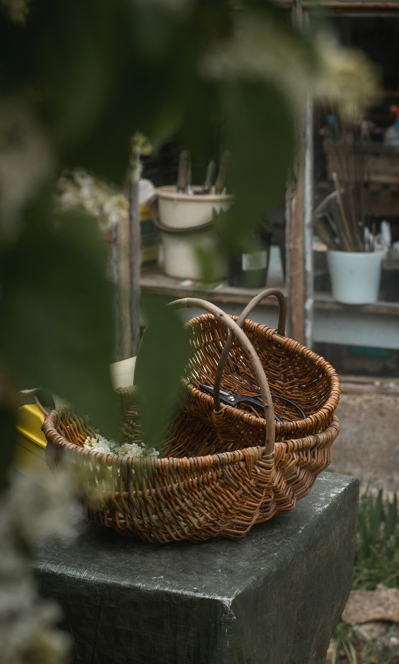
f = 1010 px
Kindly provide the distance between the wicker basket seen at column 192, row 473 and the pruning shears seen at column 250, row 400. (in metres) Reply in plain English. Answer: The real-world distance between the wicker basket seen at column 192, row 473 and the pruning shears seen at column 250, row 400 is approximately 0.31 m.
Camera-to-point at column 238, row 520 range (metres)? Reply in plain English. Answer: The camera is separated from the point at column 238, row 520 by 1.46 m.
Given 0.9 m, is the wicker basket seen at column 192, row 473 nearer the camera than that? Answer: No
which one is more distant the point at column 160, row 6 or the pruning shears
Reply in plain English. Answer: Between the pruning shears and the point at column 160, row 6, the one that lies farther from the camera is the pruning shears.
